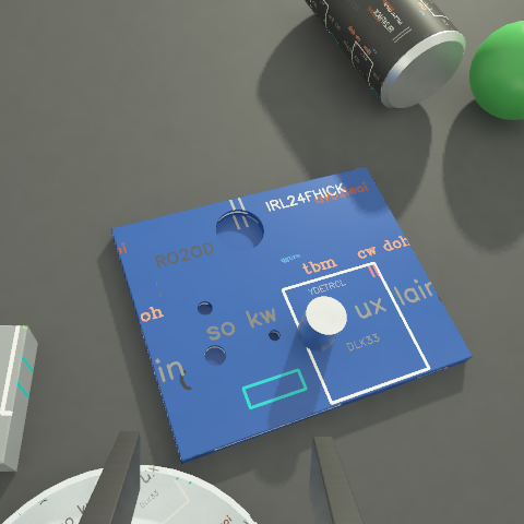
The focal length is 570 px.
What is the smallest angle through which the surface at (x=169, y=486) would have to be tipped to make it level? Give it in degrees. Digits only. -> 29
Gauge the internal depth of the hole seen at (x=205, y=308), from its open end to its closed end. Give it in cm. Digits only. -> 0.5
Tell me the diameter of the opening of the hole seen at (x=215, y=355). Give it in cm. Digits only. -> 1.2
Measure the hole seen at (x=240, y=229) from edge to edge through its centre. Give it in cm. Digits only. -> 2.9
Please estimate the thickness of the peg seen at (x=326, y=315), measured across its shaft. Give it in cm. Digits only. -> 2.2
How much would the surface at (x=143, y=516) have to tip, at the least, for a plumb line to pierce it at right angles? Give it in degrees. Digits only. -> 3
